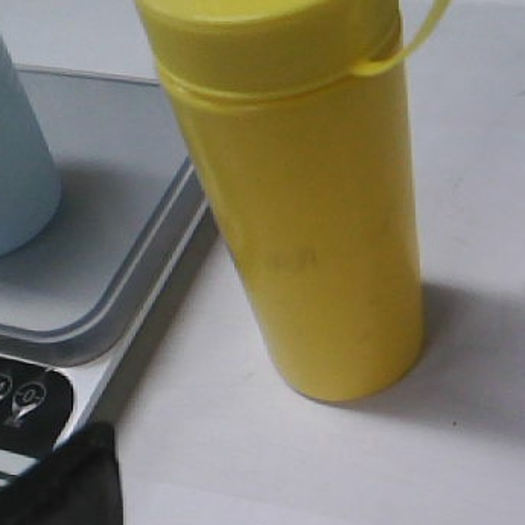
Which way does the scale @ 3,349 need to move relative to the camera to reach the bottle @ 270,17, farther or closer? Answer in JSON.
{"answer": "closer"}
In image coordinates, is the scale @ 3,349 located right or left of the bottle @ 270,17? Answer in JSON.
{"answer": "left"}
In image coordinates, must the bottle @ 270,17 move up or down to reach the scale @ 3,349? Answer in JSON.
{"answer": "down"}
